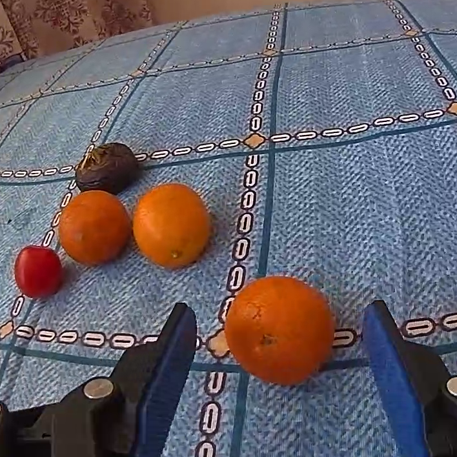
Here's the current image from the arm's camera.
[request] To move the dark brown wrinkled fruit at (109, 169) farther from the middle of the picture, which way would it have to go, right or left?
[reply] Left
[request] Splitting the image with a vertical line between the orange fruit at (277, 329) and the small red tomato at (37, 265), is the small red tomato at (37, 265) in the right or left part?
[reply] Left
[request] If this photo were flipped top-to-bottom, would the small red tomato at (37, 265) be to the right or left of the orange fruit at (277, 329)?
[reply] Left
